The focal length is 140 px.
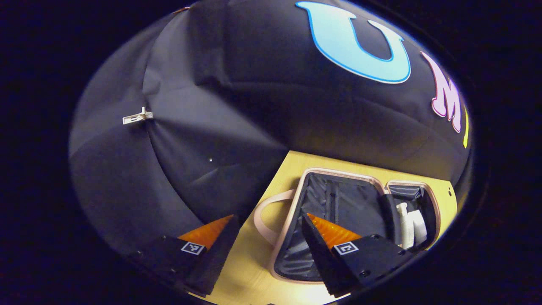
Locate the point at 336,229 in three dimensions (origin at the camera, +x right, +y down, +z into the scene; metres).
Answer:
(0.060, 0.080, 0.102)

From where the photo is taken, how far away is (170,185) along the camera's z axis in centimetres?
34.1

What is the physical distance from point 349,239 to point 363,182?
291 mm

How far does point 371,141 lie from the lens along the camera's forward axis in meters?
0.338

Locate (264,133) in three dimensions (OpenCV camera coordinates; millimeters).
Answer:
(-32, -81, 447)

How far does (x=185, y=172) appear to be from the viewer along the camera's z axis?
14.91 inches

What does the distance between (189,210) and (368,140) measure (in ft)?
2.117

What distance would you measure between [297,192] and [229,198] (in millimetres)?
298

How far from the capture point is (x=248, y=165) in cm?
51.8

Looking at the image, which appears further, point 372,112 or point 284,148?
point 284,148

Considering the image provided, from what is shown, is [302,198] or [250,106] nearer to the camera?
[302,198]

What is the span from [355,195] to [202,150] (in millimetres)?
459

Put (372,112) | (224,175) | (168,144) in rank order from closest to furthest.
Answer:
1. (372,112)
2. (168,144)
3. (224,175)

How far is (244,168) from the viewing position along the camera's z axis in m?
0.516

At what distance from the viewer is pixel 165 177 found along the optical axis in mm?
328

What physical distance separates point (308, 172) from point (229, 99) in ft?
1.047

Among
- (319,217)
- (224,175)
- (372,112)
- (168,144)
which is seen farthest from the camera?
(224,175)

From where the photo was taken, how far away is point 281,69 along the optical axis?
0.857 feet

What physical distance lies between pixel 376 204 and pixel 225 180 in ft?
1.595

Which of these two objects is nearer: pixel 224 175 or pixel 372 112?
pixel 372 112

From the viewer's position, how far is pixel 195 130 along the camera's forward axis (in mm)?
356

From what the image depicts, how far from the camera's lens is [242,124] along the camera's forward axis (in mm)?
411

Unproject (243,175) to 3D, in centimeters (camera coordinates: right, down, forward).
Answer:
(-11.6, 8.5, 51.1)
